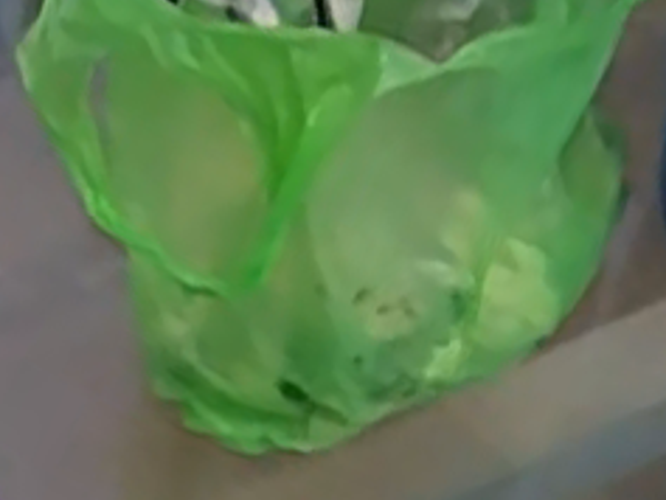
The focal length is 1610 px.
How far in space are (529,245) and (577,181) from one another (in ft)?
0.258

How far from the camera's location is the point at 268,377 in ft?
2.139

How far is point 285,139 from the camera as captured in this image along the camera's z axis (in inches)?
21.71

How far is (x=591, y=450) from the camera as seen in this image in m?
1.496

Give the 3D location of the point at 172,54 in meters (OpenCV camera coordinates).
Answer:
(-0.055, -0.067, 0.549)

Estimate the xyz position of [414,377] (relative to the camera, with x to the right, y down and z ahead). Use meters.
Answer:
(0.032, 0.051, 0.639)

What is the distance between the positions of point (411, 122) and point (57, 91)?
13.7 cm

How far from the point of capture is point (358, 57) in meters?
0.532

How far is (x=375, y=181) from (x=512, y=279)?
0.098m

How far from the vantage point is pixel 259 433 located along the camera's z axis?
0.664m

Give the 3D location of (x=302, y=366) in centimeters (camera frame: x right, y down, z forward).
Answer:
(-1.2, 4.6, 63.5)

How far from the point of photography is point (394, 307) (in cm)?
61.1

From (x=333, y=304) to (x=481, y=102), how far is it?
0.097 meters

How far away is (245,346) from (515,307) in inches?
4.45

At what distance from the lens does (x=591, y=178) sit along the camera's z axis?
2.451 feet

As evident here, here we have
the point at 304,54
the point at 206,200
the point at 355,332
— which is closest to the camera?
the point at 304,54

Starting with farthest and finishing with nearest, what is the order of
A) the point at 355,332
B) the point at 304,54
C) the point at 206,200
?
1. the point at 206,200
2. the point at 355,332
3. the point at 304,54

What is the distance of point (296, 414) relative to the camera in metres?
0.661

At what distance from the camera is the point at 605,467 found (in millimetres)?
1479

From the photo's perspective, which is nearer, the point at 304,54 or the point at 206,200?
the point at 304,54

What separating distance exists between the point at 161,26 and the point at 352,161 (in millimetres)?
90

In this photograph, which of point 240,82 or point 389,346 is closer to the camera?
point 240,82

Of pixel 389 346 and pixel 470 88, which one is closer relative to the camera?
pixel 470 88
